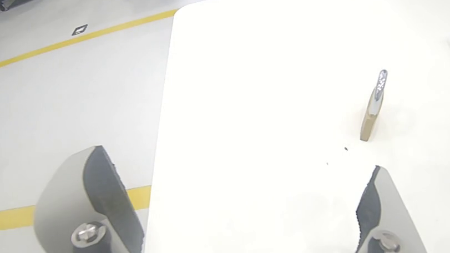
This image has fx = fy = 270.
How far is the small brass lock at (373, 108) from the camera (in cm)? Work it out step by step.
Actual span ≈ 6.9 cm
Edges: (363, 141), (385, 70)
Apparent span = √((385 − 363)² + (141 − 70)²) = 74 px
Distance = focal length × actual span / apparent span = 270 × 6.9 / 74 = 25.2 cm
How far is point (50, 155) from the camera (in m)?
1.43
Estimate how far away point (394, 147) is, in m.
0.26
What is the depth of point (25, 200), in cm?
129.0
